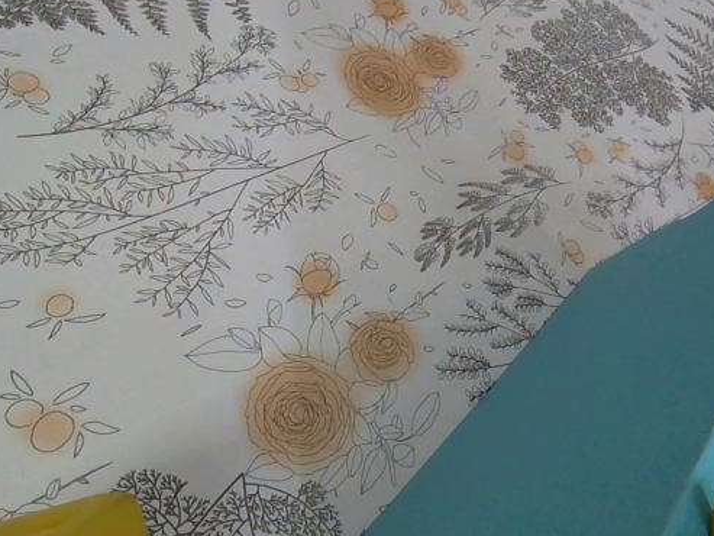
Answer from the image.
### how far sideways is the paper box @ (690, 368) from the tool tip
right: 6.0 cm

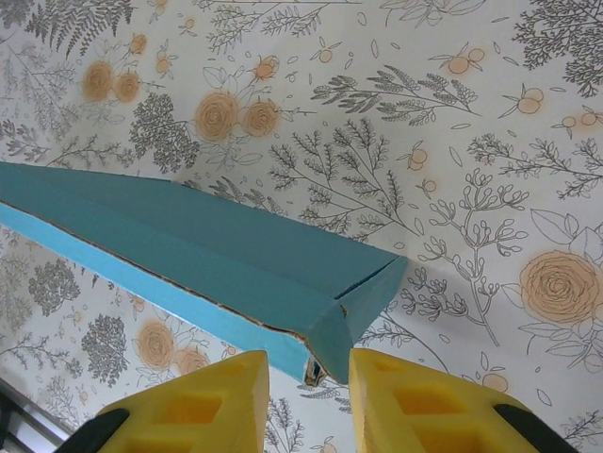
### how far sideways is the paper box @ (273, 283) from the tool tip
left: 1.1 cm

